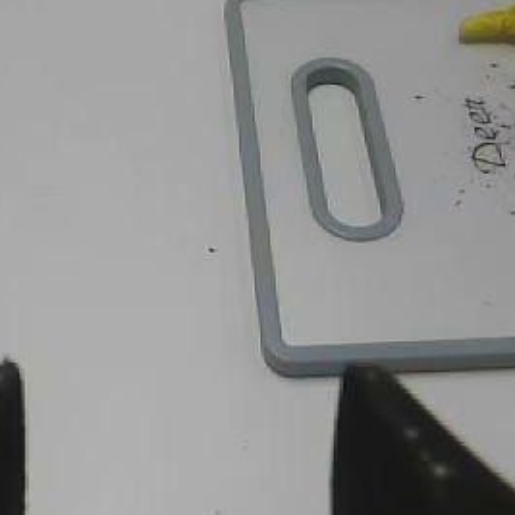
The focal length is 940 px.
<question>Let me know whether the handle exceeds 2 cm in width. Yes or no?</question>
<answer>yes</answer>
